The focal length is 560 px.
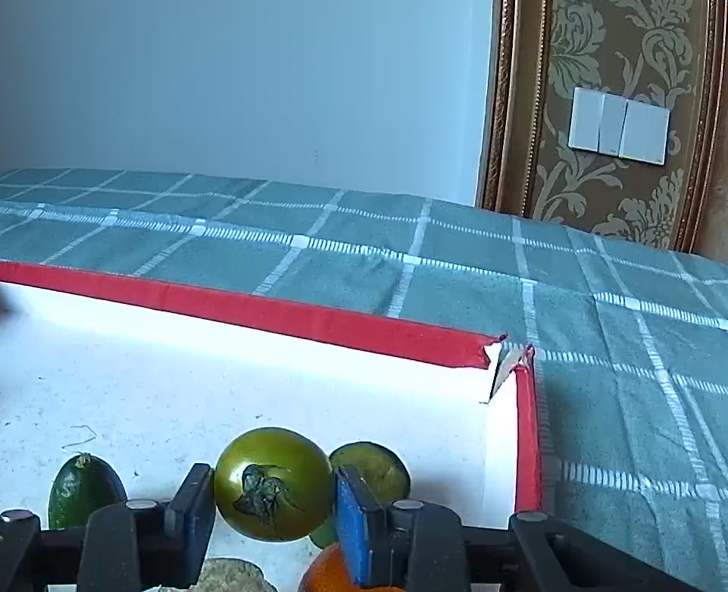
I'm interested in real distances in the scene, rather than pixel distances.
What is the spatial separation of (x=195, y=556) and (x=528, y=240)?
1.555ft

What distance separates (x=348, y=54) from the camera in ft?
2.50

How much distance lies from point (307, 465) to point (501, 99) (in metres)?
0.70

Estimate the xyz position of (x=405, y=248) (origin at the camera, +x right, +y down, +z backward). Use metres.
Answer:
(0.034, -0.039, -0.463)

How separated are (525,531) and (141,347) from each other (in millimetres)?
247

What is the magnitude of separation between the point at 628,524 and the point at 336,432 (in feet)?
0.45

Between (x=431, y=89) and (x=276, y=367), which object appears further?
(x=431, y=89)

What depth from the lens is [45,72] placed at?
28.88 inches

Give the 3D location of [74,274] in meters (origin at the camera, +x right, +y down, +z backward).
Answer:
(-0.164, -0.015, -0.294)

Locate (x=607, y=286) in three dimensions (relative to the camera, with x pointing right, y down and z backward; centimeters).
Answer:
(19.9, -1.0, -43.2)

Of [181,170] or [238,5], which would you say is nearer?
[238,5]

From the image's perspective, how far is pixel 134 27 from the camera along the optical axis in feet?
2.37

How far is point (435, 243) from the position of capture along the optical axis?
477mm

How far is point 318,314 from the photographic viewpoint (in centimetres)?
27.9

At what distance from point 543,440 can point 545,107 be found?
61.3 centimetres

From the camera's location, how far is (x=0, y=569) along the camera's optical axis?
5.9 centimetres

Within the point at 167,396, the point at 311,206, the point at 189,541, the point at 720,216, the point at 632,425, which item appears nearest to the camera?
the point at 189,541

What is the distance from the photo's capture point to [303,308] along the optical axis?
0.28 metres

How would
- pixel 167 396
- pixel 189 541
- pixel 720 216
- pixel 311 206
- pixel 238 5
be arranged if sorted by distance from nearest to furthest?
1. pixel 189 541
2. pixel 167 396
3. pixel 311 206
4. pixel 238 5
5. pixel 720 216

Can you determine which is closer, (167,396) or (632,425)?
(167,396)

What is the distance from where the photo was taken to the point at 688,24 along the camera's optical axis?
698 millimetres

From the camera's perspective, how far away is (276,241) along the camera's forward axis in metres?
0.45

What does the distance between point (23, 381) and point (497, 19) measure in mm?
698
